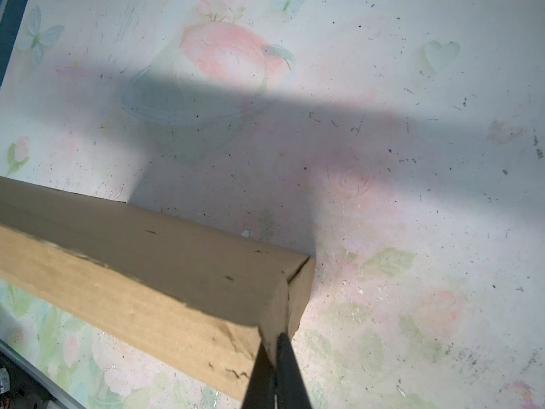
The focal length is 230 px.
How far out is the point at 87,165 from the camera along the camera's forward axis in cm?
37.6

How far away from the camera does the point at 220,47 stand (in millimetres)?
337

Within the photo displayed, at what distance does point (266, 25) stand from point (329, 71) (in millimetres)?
112

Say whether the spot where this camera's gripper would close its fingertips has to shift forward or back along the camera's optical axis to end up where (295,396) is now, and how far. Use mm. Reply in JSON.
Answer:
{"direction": "back", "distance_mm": 31}

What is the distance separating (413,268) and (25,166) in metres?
0.626

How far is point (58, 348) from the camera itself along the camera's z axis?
34.9 centimetres

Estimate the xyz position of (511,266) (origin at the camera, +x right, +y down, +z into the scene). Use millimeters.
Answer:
(233, 57, 221)

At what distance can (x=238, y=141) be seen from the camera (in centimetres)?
31.2

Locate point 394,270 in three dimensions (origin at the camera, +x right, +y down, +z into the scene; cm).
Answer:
(13.2, 6.7, 24.6)

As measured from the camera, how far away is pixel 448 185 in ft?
0.800

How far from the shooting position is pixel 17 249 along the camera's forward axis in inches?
4.85

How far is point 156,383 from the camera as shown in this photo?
11.80 inches

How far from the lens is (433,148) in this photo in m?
0.252

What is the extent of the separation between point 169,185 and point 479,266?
37.9 cm

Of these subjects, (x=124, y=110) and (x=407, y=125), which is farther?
(x=124, y=110)

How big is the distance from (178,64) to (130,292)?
1.157ft

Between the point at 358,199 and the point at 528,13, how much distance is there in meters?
0.246

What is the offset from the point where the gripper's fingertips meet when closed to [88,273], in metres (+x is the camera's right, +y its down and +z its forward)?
(-0.084, -0.024, 0.014)

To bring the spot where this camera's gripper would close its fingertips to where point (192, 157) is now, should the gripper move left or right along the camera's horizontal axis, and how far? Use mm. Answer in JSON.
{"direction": "left", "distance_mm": 111}

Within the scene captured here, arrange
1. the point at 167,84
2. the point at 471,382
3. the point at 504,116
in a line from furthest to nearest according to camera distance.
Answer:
1. the point at 167,84
2. the point at 504,116
3. the point at 471,382

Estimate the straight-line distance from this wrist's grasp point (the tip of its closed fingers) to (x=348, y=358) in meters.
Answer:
0.204

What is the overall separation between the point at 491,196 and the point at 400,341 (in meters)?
0.166

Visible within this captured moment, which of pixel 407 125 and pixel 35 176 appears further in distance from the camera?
pixel 35 176

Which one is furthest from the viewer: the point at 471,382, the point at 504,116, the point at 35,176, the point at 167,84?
the point at 35,176

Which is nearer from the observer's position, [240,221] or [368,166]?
[368,166]

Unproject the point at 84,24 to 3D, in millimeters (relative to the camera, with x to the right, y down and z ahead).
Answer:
(-325, -292, 414)

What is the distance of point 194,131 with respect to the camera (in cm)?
33.2
